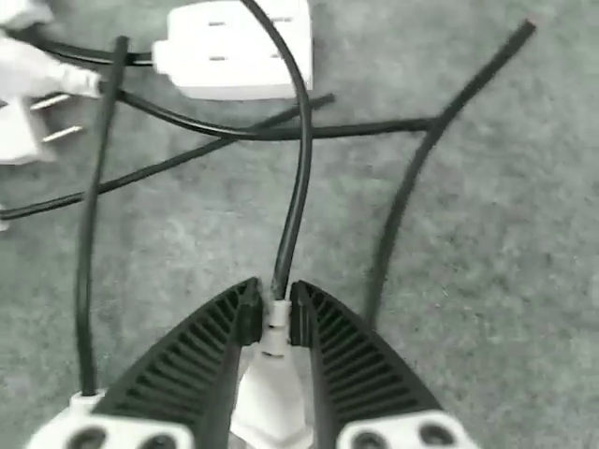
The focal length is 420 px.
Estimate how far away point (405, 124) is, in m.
0.162
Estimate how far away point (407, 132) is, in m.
0.163
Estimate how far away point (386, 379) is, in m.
0.089
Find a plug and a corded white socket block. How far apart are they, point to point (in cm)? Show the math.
Plug: at (28, 139), depth: about 15.2 cm
Corded white socket block: at (217, 55), depth: about 14.5 cm
Gap across the image: about 7.4 cm
Depth gap = 15.2 - 14.5 = 0.7 cm
Total distance = sqrt(gap across the image^2 + depth gap^2) = sqrt(7.4^2 + 0.7^2) = 7.4 cm
